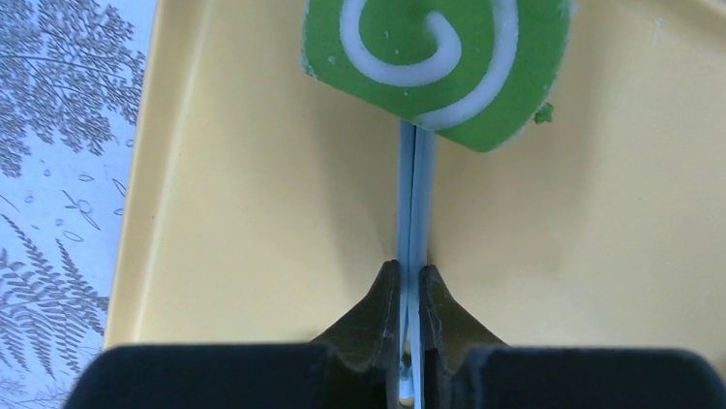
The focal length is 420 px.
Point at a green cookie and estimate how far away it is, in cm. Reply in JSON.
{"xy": [445, 51], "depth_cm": 8.8}
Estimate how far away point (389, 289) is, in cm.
11.4
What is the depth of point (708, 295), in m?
0.136
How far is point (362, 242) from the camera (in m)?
0.155
